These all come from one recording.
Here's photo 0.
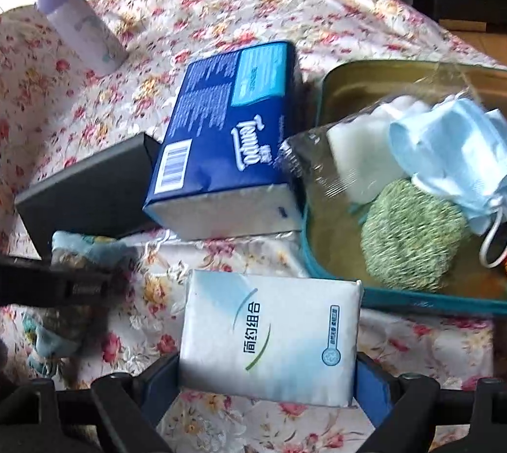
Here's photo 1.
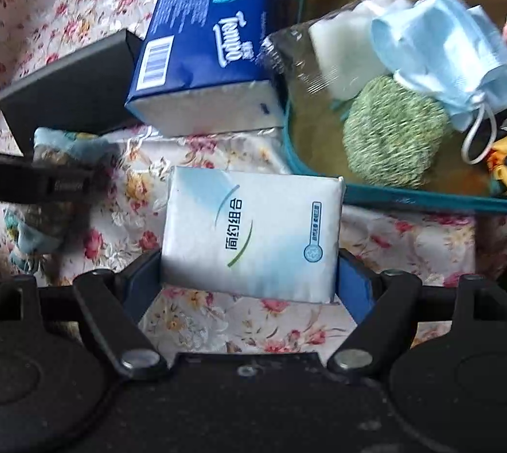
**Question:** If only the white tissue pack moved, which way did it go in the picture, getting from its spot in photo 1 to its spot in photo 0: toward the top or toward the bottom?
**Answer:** toward the bottom

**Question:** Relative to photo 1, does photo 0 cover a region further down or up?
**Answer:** up

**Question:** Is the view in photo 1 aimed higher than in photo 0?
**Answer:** no

